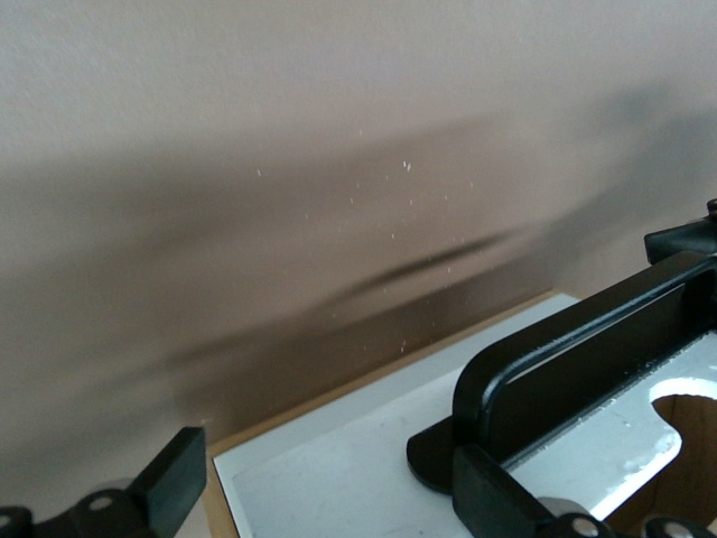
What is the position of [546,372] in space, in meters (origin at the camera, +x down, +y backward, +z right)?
(0.053, -0.230, 0.098)

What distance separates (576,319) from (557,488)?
3.07 inches

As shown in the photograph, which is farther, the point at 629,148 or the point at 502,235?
the point at 629,148

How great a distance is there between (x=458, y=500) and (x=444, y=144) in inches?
9.03

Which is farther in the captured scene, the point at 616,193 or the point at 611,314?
the point at 616,193

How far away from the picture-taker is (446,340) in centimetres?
37.3

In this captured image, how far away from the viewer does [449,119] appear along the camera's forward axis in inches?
11.69

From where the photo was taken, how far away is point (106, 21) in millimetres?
185

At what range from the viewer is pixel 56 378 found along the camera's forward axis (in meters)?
0.218

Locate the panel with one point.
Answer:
(337,472)

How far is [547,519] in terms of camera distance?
0.097 metres

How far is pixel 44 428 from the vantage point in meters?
0.222

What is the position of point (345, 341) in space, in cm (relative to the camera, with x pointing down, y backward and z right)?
(4.9, -31.5, -1.2)

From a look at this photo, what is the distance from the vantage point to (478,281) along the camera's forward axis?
373 millimetres

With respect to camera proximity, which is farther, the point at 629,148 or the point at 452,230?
the point at 629,148

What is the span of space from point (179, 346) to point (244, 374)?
47 millimetres

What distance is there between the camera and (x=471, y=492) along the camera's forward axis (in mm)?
131

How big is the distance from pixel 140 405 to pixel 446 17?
297mm
